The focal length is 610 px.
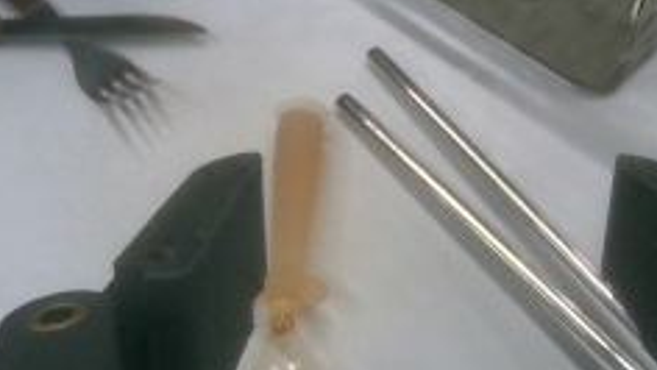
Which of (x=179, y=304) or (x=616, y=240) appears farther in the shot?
(x=616, y=240)

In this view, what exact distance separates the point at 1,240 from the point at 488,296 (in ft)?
0.587

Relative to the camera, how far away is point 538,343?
0.183 meters

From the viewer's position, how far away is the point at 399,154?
0.228 metres

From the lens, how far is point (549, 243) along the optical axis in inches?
7.85

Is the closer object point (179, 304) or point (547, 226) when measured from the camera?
point (179, 304)

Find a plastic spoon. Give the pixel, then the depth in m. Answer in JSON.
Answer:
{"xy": [290, 279], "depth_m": 0.193}

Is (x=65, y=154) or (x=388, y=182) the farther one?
(x=65, y=154)

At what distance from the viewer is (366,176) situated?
0.227 metres

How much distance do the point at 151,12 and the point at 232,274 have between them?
0.814 feet

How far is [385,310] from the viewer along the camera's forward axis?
0.197 m

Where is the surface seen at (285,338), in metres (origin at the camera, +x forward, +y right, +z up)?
(0.192, -0.013, -0.047)

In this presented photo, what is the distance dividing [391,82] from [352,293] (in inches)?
3.73

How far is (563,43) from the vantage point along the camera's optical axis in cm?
22.2

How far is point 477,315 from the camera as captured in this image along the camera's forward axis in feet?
0.627

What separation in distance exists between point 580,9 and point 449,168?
7.3 cm

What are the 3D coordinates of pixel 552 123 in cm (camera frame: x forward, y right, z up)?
(22.7, 8.7, 2.4)

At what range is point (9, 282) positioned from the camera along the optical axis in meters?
0.226
